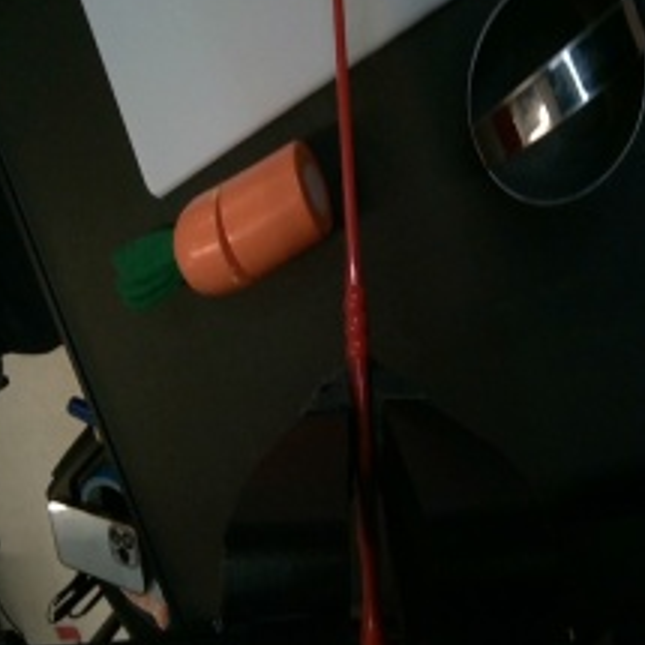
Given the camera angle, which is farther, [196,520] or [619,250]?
[196,520]

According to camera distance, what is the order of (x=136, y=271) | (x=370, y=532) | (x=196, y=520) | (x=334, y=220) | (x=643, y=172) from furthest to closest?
1. (x=196, y=520)
2. (x=136, y=271)
3. (x=334, y=220)
4. (x=643, y=172)
5. (x=370, y=532)

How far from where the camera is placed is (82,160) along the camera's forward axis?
274mm

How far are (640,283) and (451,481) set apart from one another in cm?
14.8

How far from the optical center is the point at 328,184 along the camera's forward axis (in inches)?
8.71

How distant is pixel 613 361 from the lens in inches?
7.50

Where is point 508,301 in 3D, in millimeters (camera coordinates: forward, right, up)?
(201, 81, 7)

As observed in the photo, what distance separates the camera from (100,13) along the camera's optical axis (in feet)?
0.804

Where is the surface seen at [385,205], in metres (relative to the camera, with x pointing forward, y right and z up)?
(0.213, 0.029, 0.040)

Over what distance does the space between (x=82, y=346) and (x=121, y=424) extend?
1.80 inches

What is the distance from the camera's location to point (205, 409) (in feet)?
0.929

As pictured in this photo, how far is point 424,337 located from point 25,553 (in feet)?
6.234

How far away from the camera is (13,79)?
0.280 meters

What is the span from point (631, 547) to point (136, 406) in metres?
0.281

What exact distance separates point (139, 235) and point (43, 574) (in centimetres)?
177.2

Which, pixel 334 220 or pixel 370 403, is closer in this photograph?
pixel 370 403

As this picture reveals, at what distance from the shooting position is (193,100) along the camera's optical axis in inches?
9.27

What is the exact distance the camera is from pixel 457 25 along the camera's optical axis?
0.183 metres

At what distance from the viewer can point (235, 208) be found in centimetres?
20.6

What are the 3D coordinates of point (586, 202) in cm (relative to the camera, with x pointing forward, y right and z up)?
(18.1, 10.4, 3.5)

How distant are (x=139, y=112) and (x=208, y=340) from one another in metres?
0.097

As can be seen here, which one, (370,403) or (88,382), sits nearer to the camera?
(370,403)

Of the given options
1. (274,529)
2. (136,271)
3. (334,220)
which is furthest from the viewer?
(136,271)
